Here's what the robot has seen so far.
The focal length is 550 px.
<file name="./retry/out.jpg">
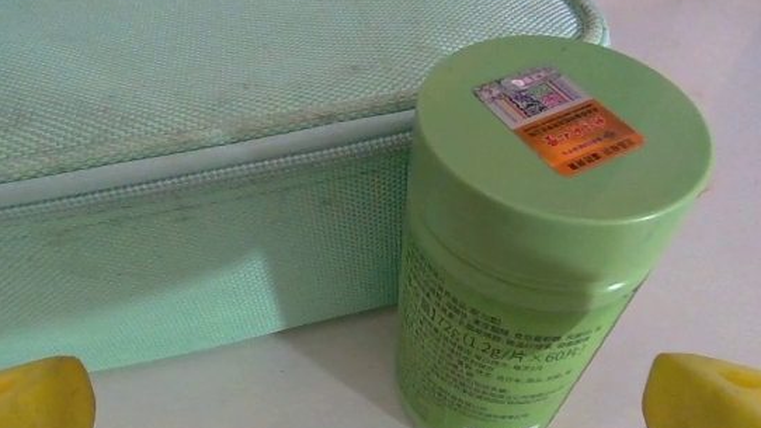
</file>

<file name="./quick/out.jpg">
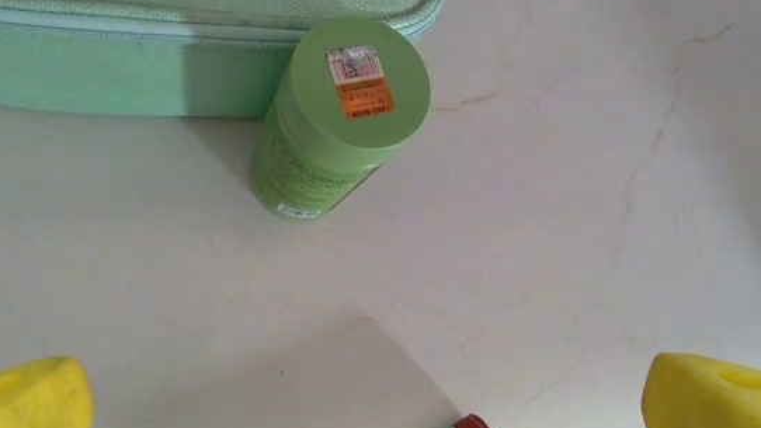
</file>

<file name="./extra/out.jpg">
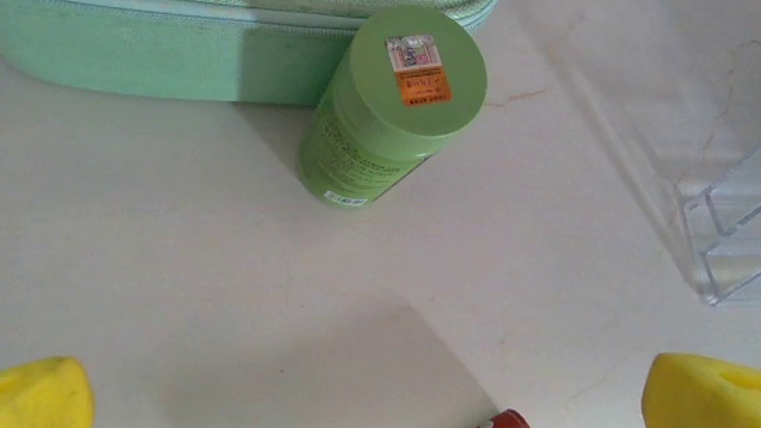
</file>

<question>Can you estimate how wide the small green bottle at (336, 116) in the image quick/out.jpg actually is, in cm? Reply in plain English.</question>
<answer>Approximately 4.4 cm.</answer>
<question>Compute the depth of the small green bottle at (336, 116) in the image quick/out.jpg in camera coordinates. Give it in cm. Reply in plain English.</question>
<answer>17.3 cm, roughly.</answer>
